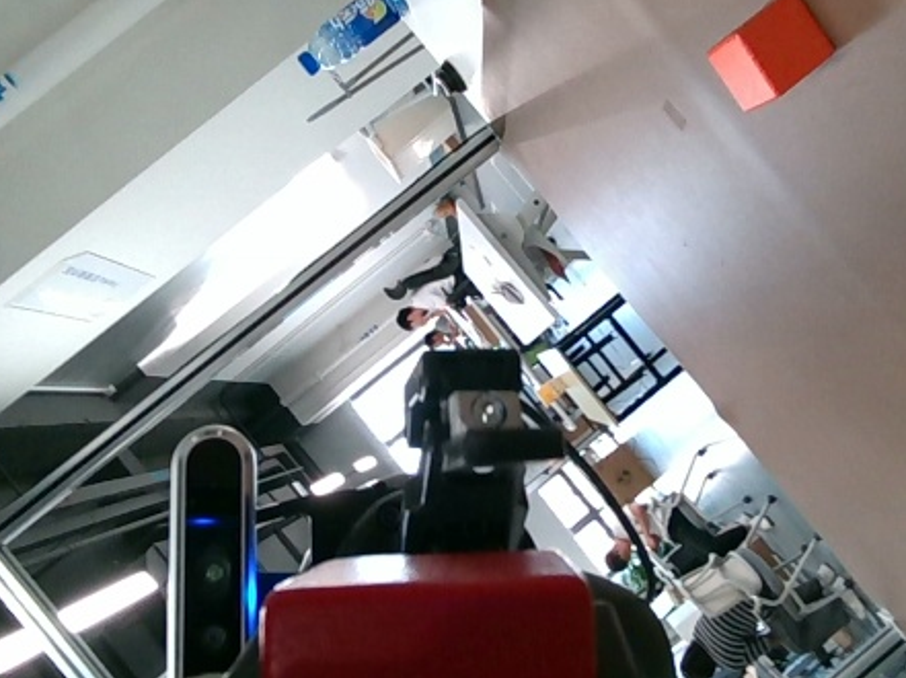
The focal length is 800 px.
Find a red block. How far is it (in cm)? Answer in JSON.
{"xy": [779, 46], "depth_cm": 49.8}
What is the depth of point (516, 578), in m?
0.13
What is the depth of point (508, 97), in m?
1.23
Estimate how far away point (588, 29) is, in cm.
80.8
